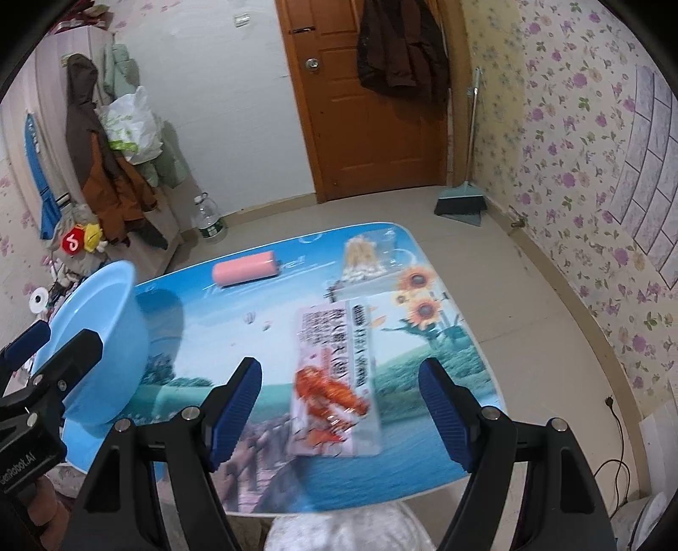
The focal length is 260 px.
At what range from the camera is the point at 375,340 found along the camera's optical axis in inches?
9.73

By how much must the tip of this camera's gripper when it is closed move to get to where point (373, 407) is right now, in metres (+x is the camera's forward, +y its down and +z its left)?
(0.062, 0.057, -0.026)

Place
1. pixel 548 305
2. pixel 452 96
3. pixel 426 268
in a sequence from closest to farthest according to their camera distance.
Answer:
pixel 426 268 < pixel 548 305 < pixel 452 96

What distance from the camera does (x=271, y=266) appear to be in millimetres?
323

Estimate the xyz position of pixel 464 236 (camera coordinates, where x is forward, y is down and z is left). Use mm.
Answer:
(1208, -279, -643)

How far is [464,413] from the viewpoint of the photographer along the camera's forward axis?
0.223ft

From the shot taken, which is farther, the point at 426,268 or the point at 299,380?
the point at 426,268

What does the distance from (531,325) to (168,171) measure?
1843 millimetres

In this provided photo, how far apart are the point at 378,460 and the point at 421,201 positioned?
156.1 centimetres

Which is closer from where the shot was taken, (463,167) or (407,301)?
(407,301)

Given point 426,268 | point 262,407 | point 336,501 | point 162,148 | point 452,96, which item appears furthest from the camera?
point 452,96

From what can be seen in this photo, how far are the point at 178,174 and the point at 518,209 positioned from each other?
1.814 metres

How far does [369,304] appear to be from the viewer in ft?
0.921

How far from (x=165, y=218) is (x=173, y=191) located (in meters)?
0.191

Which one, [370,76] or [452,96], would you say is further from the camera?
[452,96]

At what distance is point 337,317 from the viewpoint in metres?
0.260

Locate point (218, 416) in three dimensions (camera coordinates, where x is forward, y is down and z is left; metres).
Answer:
(0.069, 0.040, 0.038)

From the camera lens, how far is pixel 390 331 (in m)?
0.252

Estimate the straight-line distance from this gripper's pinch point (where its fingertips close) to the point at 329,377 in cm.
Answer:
9.5

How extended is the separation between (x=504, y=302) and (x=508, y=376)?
1.076ft

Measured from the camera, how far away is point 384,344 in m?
0.242

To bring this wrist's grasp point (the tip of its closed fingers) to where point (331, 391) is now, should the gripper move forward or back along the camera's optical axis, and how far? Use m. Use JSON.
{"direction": "forward", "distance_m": 0.076}

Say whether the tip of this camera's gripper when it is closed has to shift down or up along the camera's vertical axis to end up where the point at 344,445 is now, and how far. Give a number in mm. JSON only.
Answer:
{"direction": "down", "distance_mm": 82}

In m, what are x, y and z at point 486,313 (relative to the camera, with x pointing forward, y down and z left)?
(0.882, 0.089, -0.563)

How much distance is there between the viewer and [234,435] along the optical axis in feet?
0.243

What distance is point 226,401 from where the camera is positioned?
77 millimetres

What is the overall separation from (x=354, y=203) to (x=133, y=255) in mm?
1332
